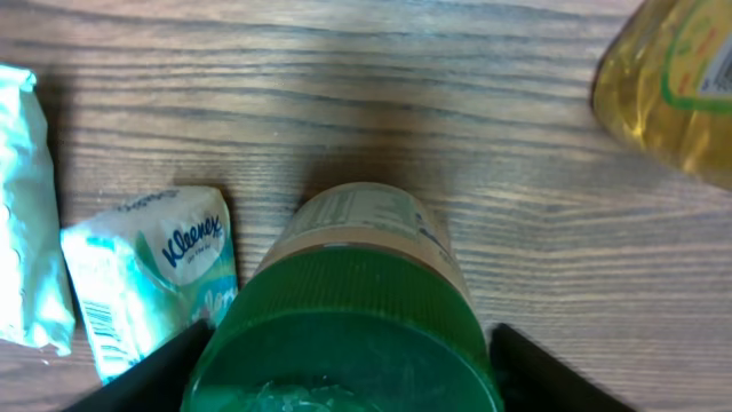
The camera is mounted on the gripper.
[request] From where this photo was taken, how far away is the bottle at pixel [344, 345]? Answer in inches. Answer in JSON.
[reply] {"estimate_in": 2.6}
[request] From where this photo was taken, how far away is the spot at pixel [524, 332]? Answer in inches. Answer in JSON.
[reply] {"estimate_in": 6.3}
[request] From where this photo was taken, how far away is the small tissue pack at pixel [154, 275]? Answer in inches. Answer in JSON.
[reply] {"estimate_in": 4.2}
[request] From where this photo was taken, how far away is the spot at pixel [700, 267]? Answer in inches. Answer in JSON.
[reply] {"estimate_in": 5.7}
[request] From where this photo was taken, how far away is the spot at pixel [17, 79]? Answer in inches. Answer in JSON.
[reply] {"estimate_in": 4.6}
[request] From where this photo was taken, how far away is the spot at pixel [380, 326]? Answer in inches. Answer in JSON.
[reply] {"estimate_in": 2.5}
